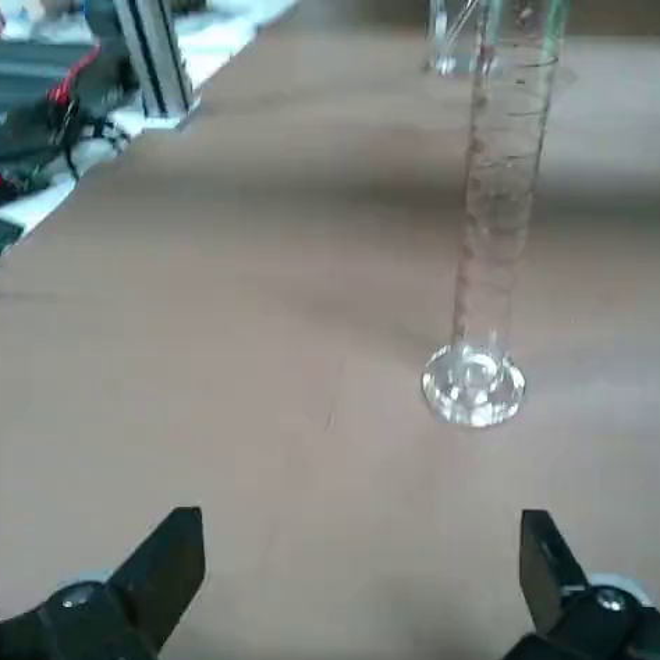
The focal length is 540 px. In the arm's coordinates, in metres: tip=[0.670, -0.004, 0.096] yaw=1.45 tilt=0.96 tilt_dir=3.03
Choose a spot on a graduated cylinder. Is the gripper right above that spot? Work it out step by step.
Graduated cylinder: pixel (501, 195)
Spot straight below the gripper: (381, 638)
Gap right in the picture: about 0.053 m
Gap up in the picture: about 0.127 m
Picture right, in the arm's axes = (cos(yaw), sin(yaw)) = (cos(1.45), sin(1.45)) = (0.121, 0.993)
Picture up, in the arm's axes = (-sin(yaw), cos(yaw)) = (-0.993, 0.121)
Move = gap right * picture right + gap up * picture up = 0.053 * (0.121, 0.993) + 0.127 * (-0.993, 0.121) = (-0.120, 0.068) m
Goal = tip + move = (0.670, -0.004) + (-0.120, 0.068) = (0.550, 0.064) m
Distance to move = sqrt((-0.120)^2 + 0.068^2) = 0.138 m
Lined up (within 0.02 m)? 0.138 >= 0.02, so no
